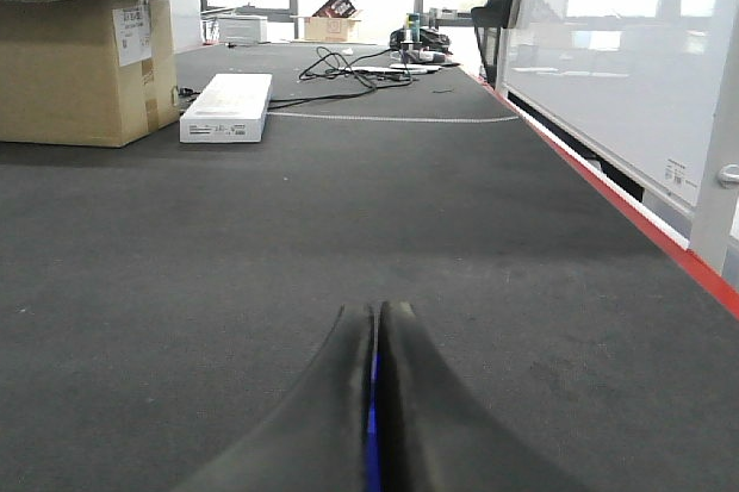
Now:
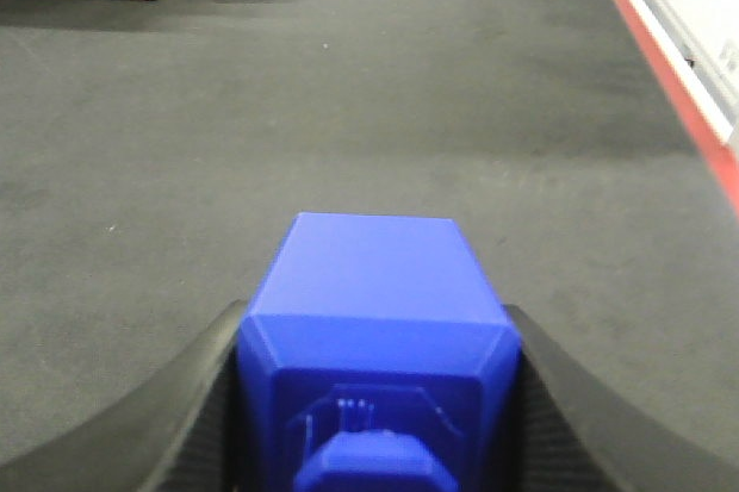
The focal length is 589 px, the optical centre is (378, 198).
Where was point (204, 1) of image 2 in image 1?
[168, 149]
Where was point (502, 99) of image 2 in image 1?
[461, 215]
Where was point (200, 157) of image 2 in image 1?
[140, 254]
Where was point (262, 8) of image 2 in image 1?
[225, 154]
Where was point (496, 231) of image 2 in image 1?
[463, 312]
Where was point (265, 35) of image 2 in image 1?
[225, 171]
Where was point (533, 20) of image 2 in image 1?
[485, 166]
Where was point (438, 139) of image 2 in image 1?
[397, 243]
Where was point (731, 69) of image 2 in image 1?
[678, 184]
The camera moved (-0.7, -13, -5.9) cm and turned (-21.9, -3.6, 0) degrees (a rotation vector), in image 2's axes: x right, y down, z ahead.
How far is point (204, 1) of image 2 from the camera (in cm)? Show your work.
Same point in image 1: (168, 149)
Lens distortion: small
With the camera's turn undone = (168, 149) rotated by (21.9, 3.6, 0) degrees = (188, -94)
Shift in y = -94 − 1 = -95 px
Pixels from centre = -94 − 198 = -292 px
Depth = (focal length × move down − pixels from centre × move ahead) / shift = (589 × (-13) − (-292) × (-5.9)) / (-95) = (-7657 − 1722.8) / (-95) = -9379.8 / (-95) = 98.7 cm
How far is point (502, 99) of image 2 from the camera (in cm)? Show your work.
Same point in image 1: (461, 215)
Lens distortion: small
With the camera's turn undone = (461, 215) rotated by (21.9, 3.6, 0) degrees = (506, -21)
Shift in y = -21 − 99 = -120 px
Pixels from centre = -21 − 198 = -219 px
Depth = (focal length × move down − pixels from centre × move ahead) / shift = (589 × (-13) − (-219) × (-5.9)) / (-120) = (-7657 − 1292.1) / (-120) = -8949.1 / (-120) = 74.6 cm
